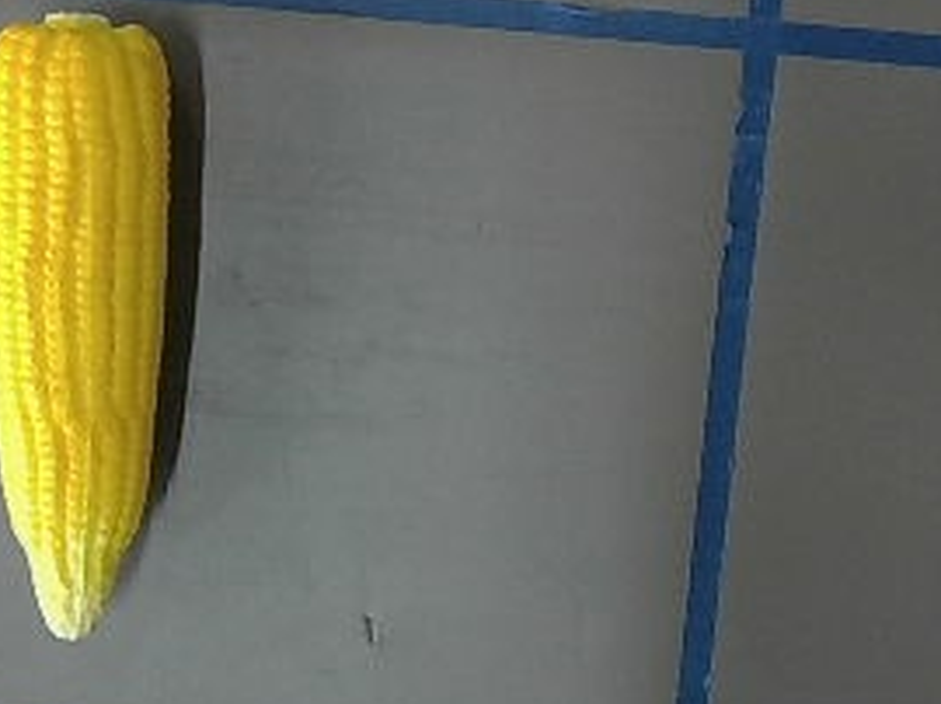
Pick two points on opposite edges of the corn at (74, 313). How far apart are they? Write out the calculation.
True size ≈ 18.2 cm
Edges: (74, 15), (74, 636)
Apparent size = 636 − 15 = 621 px
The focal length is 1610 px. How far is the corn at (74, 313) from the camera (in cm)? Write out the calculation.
Depth = focal length × true size ÷ apparent size = 1610 × 18.2 ÷ 621 = 47.2 cm
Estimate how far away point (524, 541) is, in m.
0.499
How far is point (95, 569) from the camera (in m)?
0.471
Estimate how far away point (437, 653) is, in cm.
50.4
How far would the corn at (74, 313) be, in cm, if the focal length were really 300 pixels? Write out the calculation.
Depth = focal length × true size ÷ apparent size = 300 × 18.2 ÷ 621 = 8.8 cm
